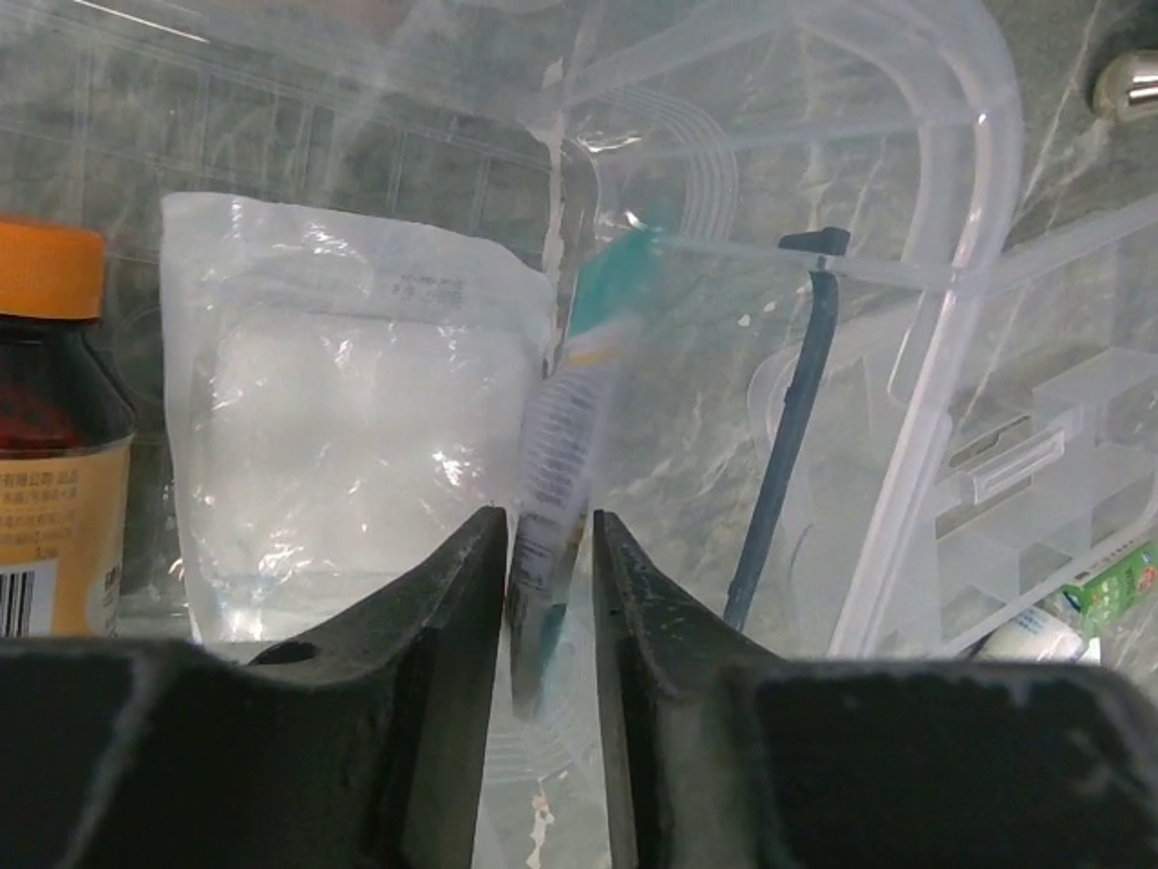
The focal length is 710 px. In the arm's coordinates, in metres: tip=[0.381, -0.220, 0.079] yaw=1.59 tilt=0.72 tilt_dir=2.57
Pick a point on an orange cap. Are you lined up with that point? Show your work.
Orange cap: pixel (49, 263)
Going straight down, the gripper lands at: (502, 459)
Offset right in the image ≈ -0.090 m
Offset up in the image ≈ 0.056 m
Image right, in the arm's axes = (cos(yaw), sin(yaw)) = (cos(1.59), sin(1.59)) = (-0.019, 1.000)
Image up, in the arm's axes = (-sin(yaw), cos(yaw)) = (-1.000, -0.019)
Move = offset right * image right + offset up * image up = -0.090 * (-0.019, 1.000) + 0.056 * (-1.000, -0.019) = (-0.054, -0.091) m
New position = tip + move = (0.381, -0.220) + (-0.054, -0.091) = (0.327, -0.311) m
Length of the move = sqrt((-0.054)^2 + (-0.091)^2) = 0.106 m
Lined up (within 0.02 m)? 0.106 >= 0.02, so no
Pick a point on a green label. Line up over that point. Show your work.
Green label: pixel (1104, 596)
Going straight down, the gripper lands at: (502, 459)
Offset right in the image ≈ 0.306 m
Offset up in the image ≈ -0.114 m
Image right, in the arm's axes = (cos(yaw), sin(yaw)) = (cos(1.59), sin(1.59)) = (-0.019, 1.000)
Image up, in the arm's axes = (-sin(yaw), cos(yaw)) = (-1.000, -0.019)
Move = offset right * image right + offset up * image up = 0.306 * (-0.019, 1.000) + (-0.114) * (-1.000, -0.019) = (0.108, 0.308) m
New position = tip + move = (0.381, -0.220) + (0.108, 0.308) = (0.489, 0.088) m
Length of the move = sqrt(0.108^2 + 0.308^2) = 0.326 m
Lined up before the move (within 0.02 m)? 0.326 >= 0.02, so no
